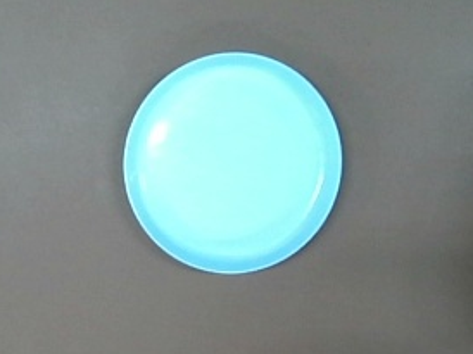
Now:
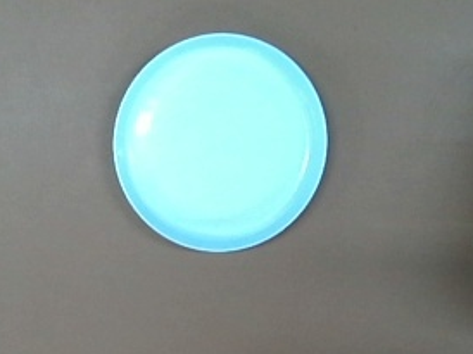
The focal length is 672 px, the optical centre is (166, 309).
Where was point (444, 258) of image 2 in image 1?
[464, 276]
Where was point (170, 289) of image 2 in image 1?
[183, 310]
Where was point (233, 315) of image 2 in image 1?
[248, 336]
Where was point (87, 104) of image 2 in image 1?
[97, 126]
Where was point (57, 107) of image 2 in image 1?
[67, 130]
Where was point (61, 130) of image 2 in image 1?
[71, 152]
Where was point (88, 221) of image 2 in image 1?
[100, 244]
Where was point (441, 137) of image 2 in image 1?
[459, 152]
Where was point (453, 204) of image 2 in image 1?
out of view
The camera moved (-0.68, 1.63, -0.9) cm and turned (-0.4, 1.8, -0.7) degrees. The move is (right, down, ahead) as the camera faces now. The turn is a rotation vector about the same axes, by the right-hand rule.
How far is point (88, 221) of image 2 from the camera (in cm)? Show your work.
Same point in image 1: (100, 244)
Lens distortion: small
With the camera's turn undone = (100, 244) rotated by (0.4, -1.8, 0.7) degrees = (79, 238)
Disparity in y = 238 - 221 = 17 px
Pixels from centre = 238 - 309 = -71 px
Depth = (focal length * move down - pixels from centre * move ahead) / disparity = (672 * 1.63 - (-71) * (-0.9)) / 17 = (1095.36 - 63.9) / 17 = 1031.46 / 17 = 60.7 cm
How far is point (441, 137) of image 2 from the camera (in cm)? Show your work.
Same point in image 1: (459, 152)
Lens distortion: small
With the camera's turn undone = (459, 152) rotated by (0.4, -1.8, 0.7) degrees = (437, 153)
Disparity in y = 153 - 137 = 16 px
Pixels from centre = 153 - 309 = -156 px
Depth = (focal length * move down - pixels from centre * move ahead) / disparity = (672 * 1.63 - (-156) * (-0.9)) / 16 = (1095.36 - 140.4) / 16 = 954.96 / 16 = 59.7 cm
